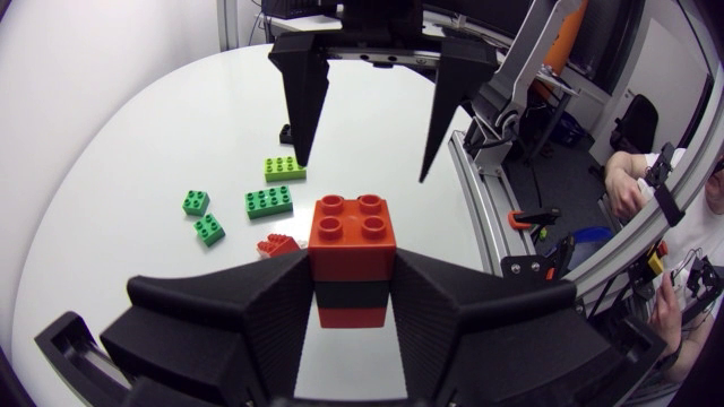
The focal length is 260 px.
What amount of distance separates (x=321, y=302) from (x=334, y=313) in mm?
11

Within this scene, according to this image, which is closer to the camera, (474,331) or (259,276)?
(474,331)

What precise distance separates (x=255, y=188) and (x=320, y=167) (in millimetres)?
110

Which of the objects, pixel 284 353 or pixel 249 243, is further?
pixel 249 243

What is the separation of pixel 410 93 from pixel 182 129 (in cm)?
55.0

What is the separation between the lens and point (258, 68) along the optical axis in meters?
0.650

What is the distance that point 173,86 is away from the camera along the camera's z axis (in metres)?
0.567

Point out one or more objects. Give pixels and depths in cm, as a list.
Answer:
- lime brick [284,167]: 37.8 cm
- long green brick [269,202]: 33.3 cm
- red brick [353,231]: 9.7 cm

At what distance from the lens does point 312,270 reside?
95 mm

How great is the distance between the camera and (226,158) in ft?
1.326

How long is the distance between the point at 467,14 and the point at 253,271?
6.114ft

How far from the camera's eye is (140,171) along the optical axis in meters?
0.361

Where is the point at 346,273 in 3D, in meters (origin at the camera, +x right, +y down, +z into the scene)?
(-0.001, 0.034, 0.095)

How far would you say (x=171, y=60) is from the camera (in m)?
0.714

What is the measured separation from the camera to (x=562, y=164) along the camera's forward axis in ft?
5.737

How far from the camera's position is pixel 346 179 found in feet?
1.318

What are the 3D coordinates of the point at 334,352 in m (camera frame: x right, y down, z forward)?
(-0.017, 0.181, 0.234)

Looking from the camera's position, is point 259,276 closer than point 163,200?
Yes
